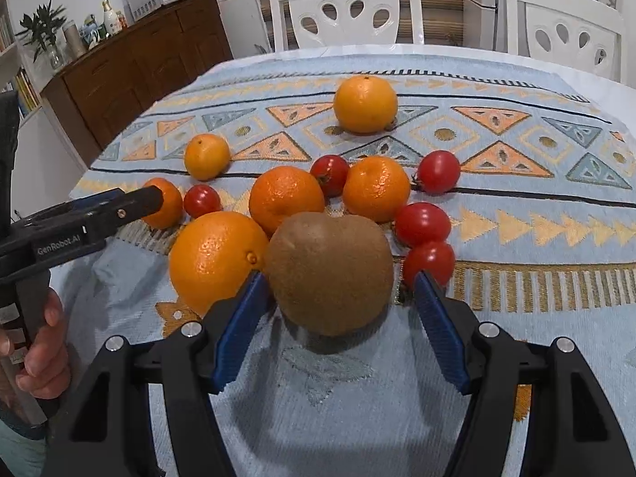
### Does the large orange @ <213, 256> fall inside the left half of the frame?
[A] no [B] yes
B

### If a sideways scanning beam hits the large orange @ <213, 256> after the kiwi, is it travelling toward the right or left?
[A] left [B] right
A

